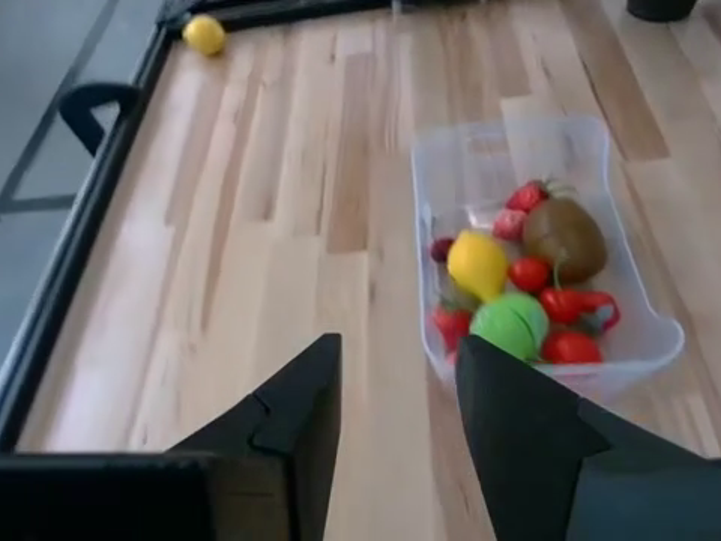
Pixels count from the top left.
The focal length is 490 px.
**Question:** How far back from the lens is the point at (x=718, y=420)?
**Answer:** The depth is 29.6 cm.

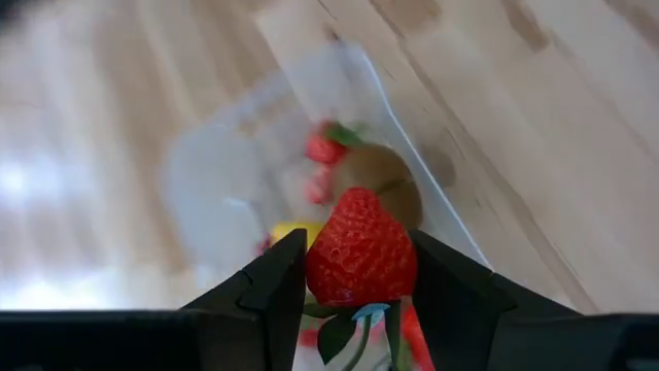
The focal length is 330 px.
**Question:** How far back from the lens is the point at (x=529, y=187)?
**Answer:** The depth is 21.9 cm.

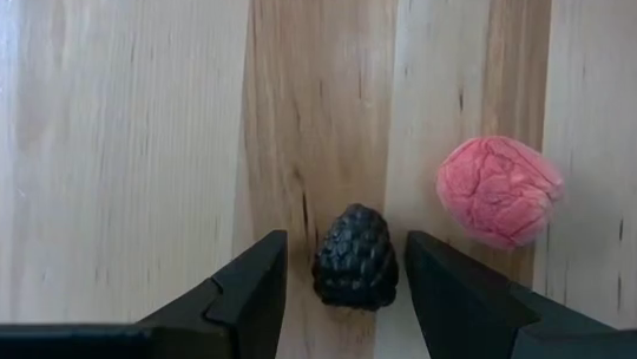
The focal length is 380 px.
**Question:** How far back from the lens is the point at (x=91, y=134)?
**Answer:** The depth is 11.6 cm.

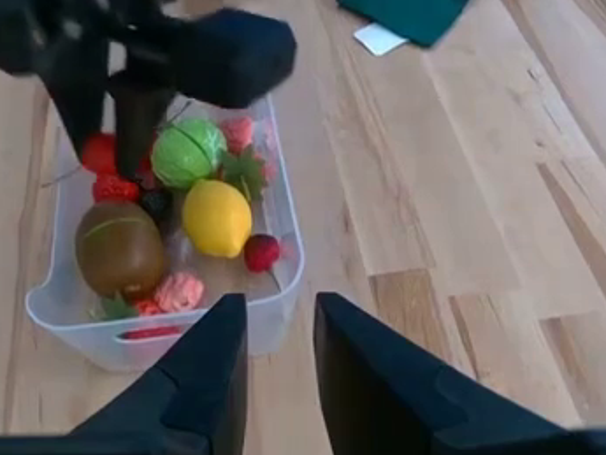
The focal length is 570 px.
**Question:** How far back from the lens is the point at (x=515, y=248)?
**Answer:** The depth is 38.7 cm.

